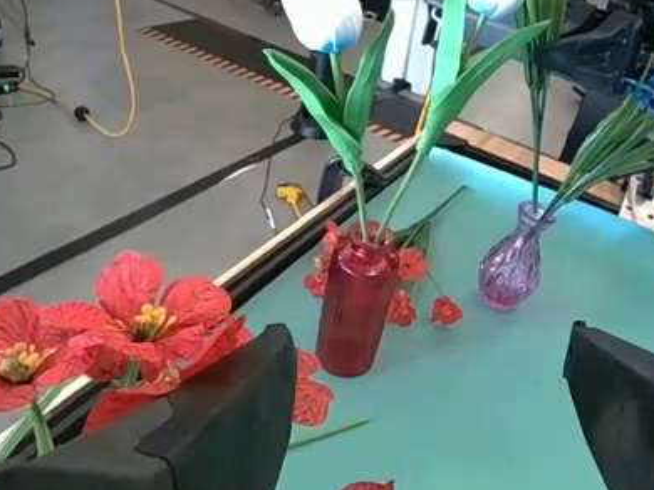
[request] can u tell if the purple vase at (x=510, y=264) is left or right of gripper
[reply] Right.
[request] After a 0.3 m push forward along its pointing axis, is the end effector still shy of the purple vase at (x=510, y=264)? (Y/N)
[reply] Y.
[request] I'm aiming for the red vase at (x=361, y=276): left or right from here?
[reply] Left.
[request] Estimate how much forward motion is left before the fingertips draw even with the red vase at (x=361, y=276). Answer in meters.
[reply] 0.267 m.
